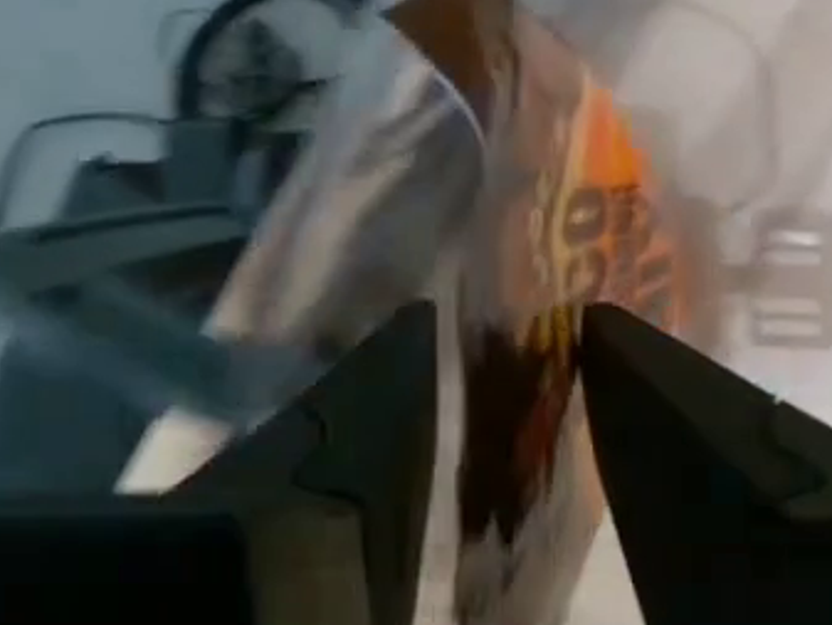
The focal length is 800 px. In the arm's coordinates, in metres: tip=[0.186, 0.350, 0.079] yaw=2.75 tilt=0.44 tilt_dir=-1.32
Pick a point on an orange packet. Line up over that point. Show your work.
Orange packet: pixel (546, 223)
Going straight down, the gripper lands at: (514, 344)
Error right in the picture ≈ 0.007 m
Error up in the picture ≈ 0.017 m
Picture right, in the arm's axes = (cos(yaw), sin(yaw)) = (cos(2.75), sin(2.75)) = (-0.924, 0.382)
Picture up, in the arm's axes = (-sin(yaw), cos(yaw)) = (-0.382, -0.924)
Move = error right × picture right + error up × picture up = 0.007 × (-0.924, 0.382) + 0.017 × (-0.382, -0.924) = (-0.013, -0.013) m
Target = tip + move = (0.186, 0.350) + (-0.013, -0.013) = (0.173, 0.337) m
Distance to move = √((-0.013)² + (-0.013)²) = 0.018 m
Lined up already (within 0.02 m)? 0.018 < 0.02, so yes
